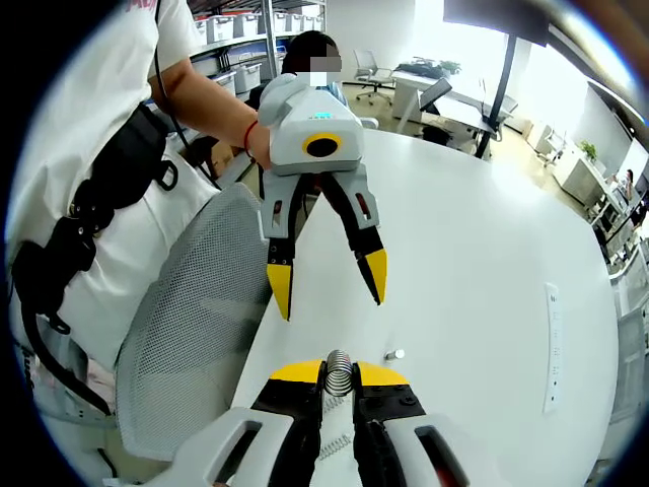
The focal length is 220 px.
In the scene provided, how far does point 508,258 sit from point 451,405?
325 mm

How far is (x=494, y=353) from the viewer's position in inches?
10.39

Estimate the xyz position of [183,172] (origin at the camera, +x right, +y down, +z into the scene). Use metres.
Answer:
(-0.180, -0.104, 0.197)

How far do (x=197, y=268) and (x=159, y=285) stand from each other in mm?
61

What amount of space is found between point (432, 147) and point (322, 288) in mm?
565

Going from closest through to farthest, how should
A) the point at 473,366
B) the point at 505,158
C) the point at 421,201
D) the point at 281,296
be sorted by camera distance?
the point at 281,296
the point at 473,366
the point at 421,201
the point at 505,158

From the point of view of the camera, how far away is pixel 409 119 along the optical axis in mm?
2140

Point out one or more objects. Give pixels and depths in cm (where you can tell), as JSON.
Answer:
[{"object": "grey mesh chair", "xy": [194, 346]}, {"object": "spring", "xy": [337, 366], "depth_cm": 10.4}]

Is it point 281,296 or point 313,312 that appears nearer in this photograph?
point 281,296

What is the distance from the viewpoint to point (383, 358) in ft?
0.913

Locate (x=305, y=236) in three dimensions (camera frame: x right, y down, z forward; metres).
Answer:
(-0.050, -0.042, 0.388)

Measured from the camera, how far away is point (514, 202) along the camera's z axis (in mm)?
446

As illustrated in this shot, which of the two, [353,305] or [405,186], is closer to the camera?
[353,305]

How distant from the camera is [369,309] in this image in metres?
0.317

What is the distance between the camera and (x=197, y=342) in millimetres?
249

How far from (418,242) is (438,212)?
0.106 m

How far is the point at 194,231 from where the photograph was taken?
0.810 feet

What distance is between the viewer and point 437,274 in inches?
13.50
